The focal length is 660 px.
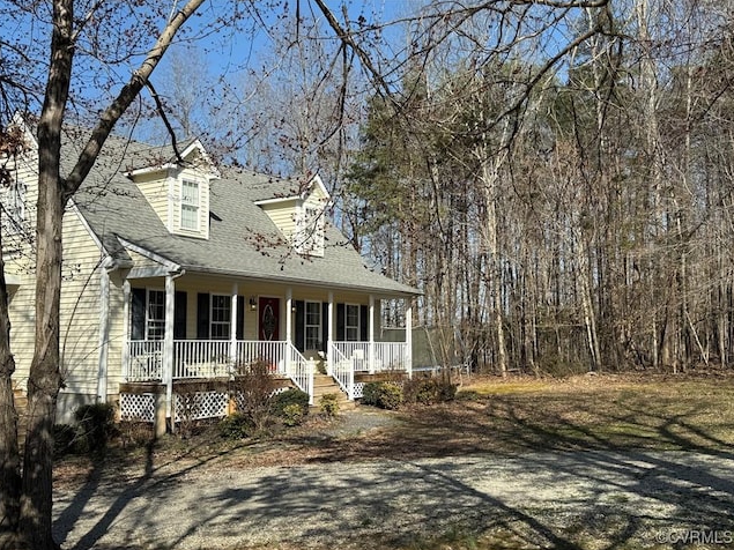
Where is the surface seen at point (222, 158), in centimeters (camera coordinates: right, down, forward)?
(-192, -155, 876)

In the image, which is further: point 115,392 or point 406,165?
point 115,392

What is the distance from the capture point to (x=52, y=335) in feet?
18.4

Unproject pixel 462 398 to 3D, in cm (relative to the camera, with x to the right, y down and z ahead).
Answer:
(271, 348, 1857)

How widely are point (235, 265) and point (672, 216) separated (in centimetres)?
1487

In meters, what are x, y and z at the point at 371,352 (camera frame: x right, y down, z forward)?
(0.13, 2.23, 18.82)

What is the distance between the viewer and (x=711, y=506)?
698 cm

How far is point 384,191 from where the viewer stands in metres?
27.9

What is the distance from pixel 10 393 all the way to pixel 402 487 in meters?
4.87

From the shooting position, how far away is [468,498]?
7.67 meters

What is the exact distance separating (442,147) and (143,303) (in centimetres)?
1053

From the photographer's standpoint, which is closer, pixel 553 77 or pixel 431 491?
pixel 553 77

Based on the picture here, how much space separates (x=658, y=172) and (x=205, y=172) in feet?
41.6

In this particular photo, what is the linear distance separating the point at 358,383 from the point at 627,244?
11470 millimetres

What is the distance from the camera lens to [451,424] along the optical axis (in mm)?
14691

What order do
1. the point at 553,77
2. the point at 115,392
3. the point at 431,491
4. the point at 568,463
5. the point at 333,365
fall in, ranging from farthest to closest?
1. the point at 333,365
2. the point at 115,392
3. the point at 568,463
4. the point at 431,491
5. the point at 553,77

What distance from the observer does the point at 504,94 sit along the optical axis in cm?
602

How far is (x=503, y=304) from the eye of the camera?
29.7m

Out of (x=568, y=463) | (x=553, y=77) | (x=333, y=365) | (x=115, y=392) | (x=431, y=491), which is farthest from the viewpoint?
(x=333, y=365)

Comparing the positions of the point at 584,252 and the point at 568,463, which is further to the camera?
the point at 584,252

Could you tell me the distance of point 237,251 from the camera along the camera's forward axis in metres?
17.1

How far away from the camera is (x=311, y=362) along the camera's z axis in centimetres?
1617

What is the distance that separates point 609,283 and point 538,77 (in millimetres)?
22145
